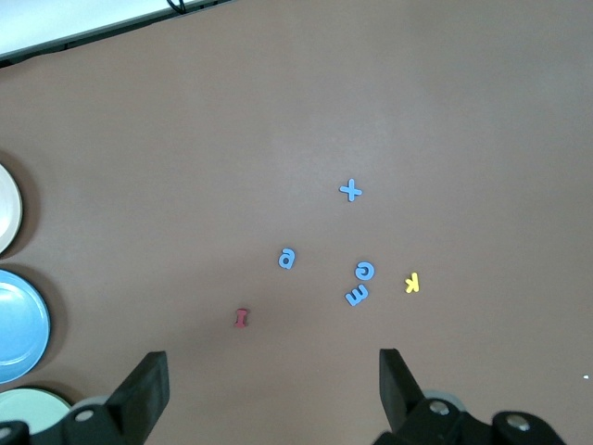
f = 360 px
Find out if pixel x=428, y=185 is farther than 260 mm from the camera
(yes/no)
Yes
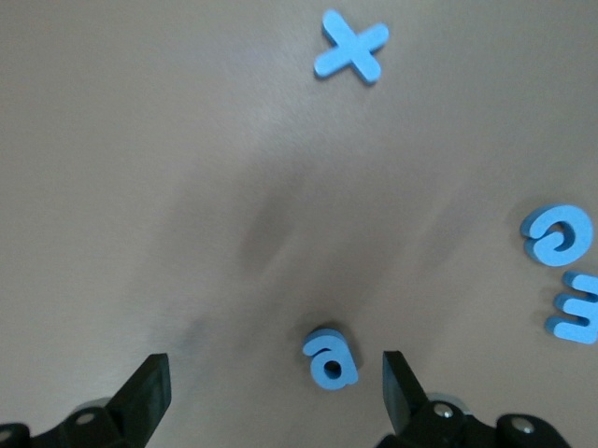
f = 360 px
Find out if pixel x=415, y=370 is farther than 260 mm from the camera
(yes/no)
No
